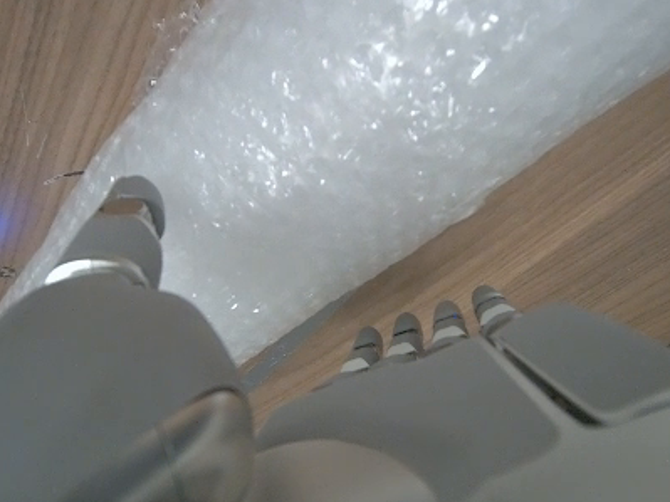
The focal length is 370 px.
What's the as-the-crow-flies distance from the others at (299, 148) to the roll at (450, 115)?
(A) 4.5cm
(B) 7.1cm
(A) 4.5cm
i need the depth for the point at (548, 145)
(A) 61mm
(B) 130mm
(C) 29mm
(B) 130mm
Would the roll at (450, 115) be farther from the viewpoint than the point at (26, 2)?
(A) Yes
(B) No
(B) No
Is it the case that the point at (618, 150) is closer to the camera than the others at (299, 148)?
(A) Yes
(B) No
(B) No
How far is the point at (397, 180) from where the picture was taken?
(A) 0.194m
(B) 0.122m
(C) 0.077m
(B) 0.122m
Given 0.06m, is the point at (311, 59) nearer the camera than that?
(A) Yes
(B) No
(B) No
